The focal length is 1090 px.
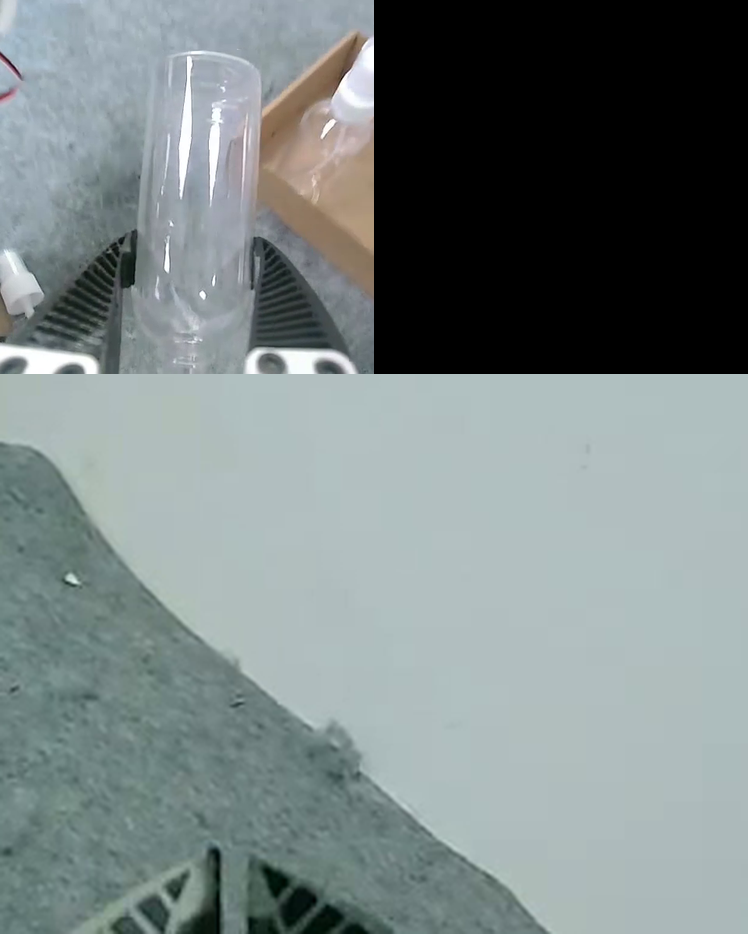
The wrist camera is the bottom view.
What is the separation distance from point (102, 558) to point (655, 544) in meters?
0.257

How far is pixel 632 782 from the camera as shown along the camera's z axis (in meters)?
0.541

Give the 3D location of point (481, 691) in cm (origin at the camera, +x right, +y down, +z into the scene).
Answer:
(5.6, 2.0, 56.6)

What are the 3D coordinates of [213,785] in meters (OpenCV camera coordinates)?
(-0.059, 0.049, 0.398)

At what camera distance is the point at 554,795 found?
0.557 m

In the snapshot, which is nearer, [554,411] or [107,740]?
[107,740]

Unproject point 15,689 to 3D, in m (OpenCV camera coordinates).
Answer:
(-0.121, 0.012, 0.365)

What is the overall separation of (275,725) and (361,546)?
0.482 ft

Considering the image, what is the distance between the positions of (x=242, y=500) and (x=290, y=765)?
203mm

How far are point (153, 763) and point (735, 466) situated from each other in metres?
0.300

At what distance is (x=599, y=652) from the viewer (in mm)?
534

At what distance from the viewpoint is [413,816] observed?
1.904 ft

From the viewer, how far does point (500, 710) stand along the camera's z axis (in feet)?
1.846

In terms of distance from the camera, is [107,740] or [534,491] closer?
[107,740]

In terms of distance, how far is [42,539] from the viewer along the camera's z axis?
18.07 inches

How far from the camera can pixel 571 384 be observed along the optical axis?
1.750ft

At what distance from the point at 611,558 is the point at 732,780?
0.121 metres

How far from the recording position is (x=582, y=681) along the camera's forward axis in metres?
0.544

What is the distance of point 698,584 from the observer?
20.43 inches

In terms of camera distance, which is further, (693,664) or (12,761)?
(693,664)

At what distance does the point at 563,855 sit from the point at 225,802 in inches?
8.96
